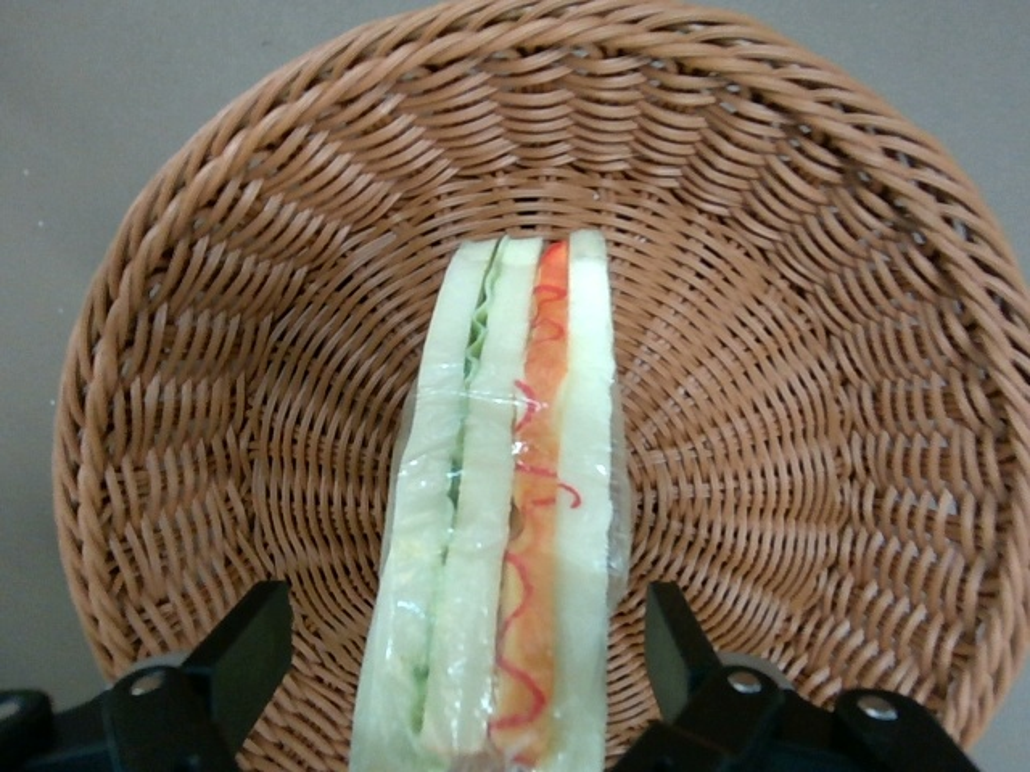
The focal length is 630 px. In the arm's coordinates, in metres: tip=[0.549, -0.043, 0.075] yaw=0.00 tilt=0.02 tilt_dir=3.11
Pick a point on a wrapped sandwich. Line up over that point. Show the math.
Wrapped sandwich: at (501, 531)
Going straight down, the gripper lands at: (473, 594)
Offset right in the picture ≈ 0.009 m
Offset up in the picture ≈ 0.027 m
Picture right, in the arm's axes = (cos(yaw), sin(yaw)) = (cos(0.00), sin(0.00)) = (1.000, 0.000)
Picture up, in the arm's axes = (-sin(yaw), cos(yaw)) = (0.000, 1.000)
Move = offset right * picture right + offset up * picture up = 0.009 * (1.000, 0.000) + 0.027 * (0.000, 1.000) = (0.009, 0.027) m
Goal = tip + move = (0.549, -0.043) + (0.009, 0.027) = (0.558, -0.016) m
Length of the move = sqrt(0.009^2 + 0.027^2) = 0.028 m
Already lined up (within 0.02 m)? 0.028 >= 0.02, so no
